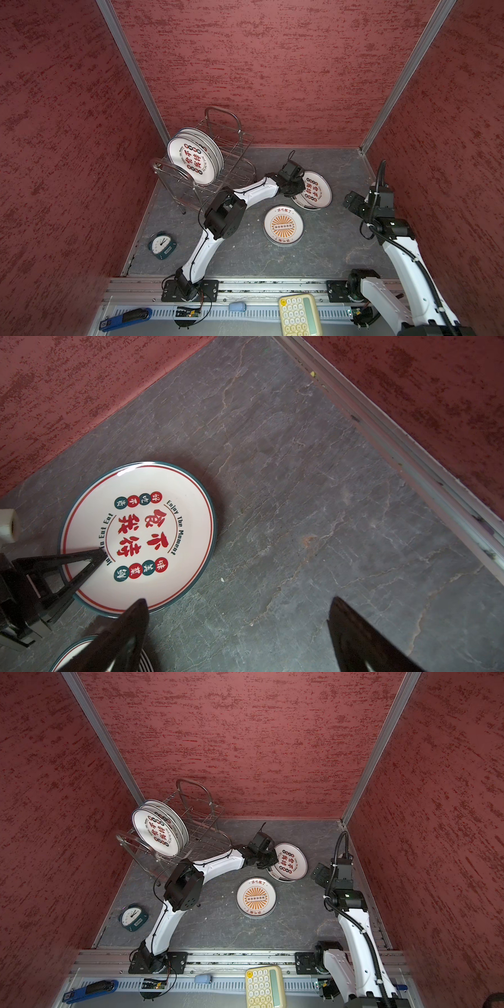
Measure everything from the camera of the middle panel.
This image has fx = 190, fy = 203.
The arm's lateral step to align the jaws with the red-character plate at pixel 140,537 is 0.142m to the left.
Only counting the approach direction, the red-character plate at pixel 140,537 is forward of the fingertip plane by 0.179m.
